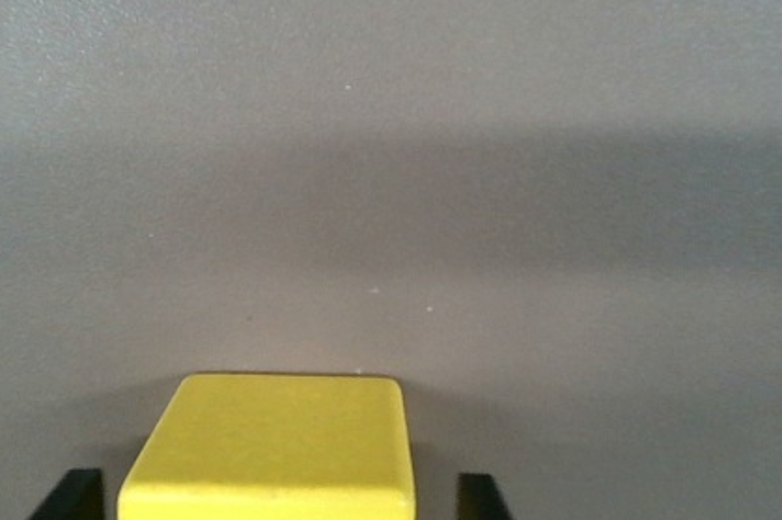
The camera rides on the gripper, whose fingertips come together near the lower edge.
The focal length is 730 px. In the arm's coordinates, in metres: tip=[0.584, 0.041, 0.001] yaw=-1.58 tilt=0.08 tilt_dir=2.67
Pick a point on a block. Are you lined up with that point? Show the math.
Block: at (265, 506)
Going straight down, the gripper lands at: (287, 502)
Offset right in the picture ≈ 0.001 m
Offset up in the picture ≈ 0.023 m
Picture right, in the arm's axes = (cos(yaw), sin(yaw)) = (cos(-1.58), sin(-1.58)) = (-0.009, -1.000)
Picture up, in the arm's axes = (-sin(yaw), cos(yaw)) = (1.000, -0.009)
Move = offset right × picture right + offset up × picture up = 0.001 × (-0.009, -1.000) + 0.023 × (1.000, -0.009) = (0.023, -0.001) m
Goal = tip + move = (0.584, 0.041) + (0.023, -0.001) = (0.607, 0.040) m
Distance to move = √(0.023² + (-0.001)²) = 0.023 m
Lined up (within 0.02 m)? 0.023 ≥ 0.02, so no
